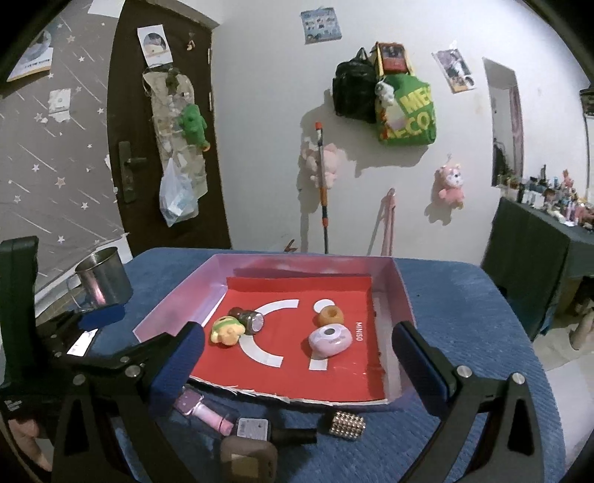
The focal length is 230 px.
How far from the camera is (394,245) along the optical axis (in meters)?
1.325

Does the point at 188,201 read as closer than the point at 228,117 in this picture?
Yes

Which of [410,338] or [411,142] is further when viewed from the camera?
[411,142]

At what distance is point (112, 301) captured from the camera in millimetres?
358

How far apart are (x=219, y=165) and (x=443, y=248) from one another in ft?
5.109

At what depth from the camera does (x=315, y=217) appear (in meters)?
1.375

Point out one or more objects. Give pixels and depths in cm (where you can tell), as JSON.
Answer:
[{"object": "red floor", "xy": [294, 336], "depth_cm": 30.2}, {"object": "steel mug", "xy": [104, 281], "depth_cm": 33.8}, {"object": "green-and-yellow toy", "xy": [227, 331], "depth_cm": 27.4}, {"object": "amber ring", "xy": [329, 316]}, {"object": "dark bottle", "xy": [275, 431], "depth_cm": 16.5}, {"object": "lilac round case", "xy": [330, 340], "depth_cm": 25.4}]

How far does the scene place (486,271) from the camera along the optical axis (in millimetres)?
1180

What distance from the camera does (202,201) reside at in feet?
4.060

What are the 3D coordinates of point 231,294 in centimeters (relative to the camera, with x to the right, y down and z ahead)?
(-12.1, 6.8, 39.9)

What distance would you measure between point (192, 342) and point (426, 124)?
1225 mm

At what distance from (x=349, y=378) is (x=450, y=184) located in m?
1.205

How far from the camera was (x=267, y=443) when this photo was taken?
139mm

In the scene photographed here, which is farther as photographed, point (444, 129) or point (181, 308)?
point (444, 129)

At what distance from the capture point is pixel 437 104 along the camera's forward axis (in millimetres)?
874

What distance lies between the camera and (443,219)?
1.164 meters

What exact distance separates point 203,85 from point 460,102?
1.540 meters

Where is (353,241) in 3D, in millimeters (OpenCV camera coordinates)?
(347, -99, 1388)
